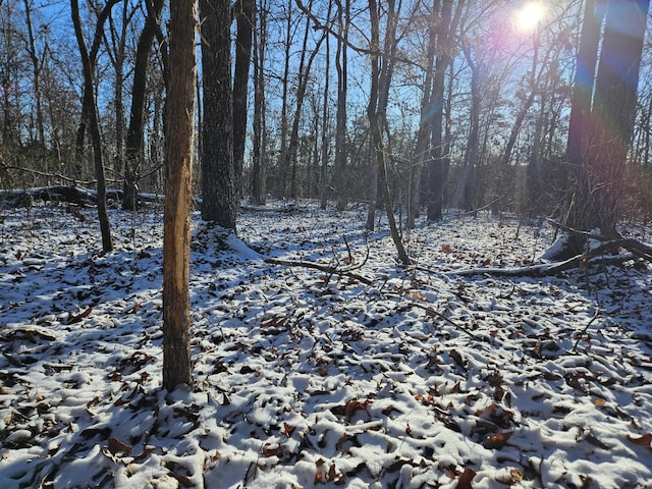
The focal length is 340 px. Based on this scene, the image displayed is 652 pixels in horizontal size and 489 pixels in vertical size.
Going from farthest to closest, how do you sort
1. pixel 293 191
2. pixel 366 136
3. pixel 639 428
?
pixel 293 191, pixel 366 136, pixel 639 428

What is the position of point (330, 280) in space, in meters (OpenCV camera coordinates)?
(0.07, 0.58, 5.41)

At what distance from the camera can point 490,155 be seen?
101 ft

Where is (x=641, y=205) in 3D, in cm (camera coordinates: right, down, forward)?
(1100, -137, 1177)

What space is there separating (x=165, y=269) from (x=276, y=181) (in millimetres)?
38075

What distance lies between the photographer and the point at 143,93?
902 cm

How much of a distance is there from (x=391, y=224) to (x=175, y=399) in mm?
4265

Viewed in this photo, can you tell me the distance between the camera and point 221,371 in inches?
120

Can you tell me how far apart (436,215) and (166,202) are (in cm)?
1270

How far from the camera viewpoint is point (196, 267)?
557 cm

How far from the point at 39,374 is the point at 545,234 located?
12787mm

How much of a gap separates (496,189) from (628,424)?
83.6 feet

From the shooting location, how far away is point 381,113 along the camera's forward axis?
243 inches

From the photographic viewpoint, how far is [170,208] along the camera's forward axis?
232cm

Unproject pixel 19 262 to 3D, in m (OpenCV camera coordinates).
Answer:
(-4.49, 0.26, 4.95)

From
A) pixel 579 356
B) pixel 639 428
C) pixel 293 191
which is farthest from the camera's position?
pixel 293 191

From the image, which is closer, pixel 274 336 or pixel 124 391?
pixel 124 391

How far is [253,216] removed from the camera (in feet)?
42.7

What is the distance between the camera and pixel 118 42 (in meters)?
17.2

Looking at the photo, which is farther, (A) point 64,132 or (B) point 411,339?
(A) point 64,132

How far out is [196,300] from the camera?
4.49 metres

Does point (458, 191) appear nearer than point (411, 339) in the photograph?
No

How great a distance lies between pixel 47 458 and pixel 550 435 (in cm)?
323
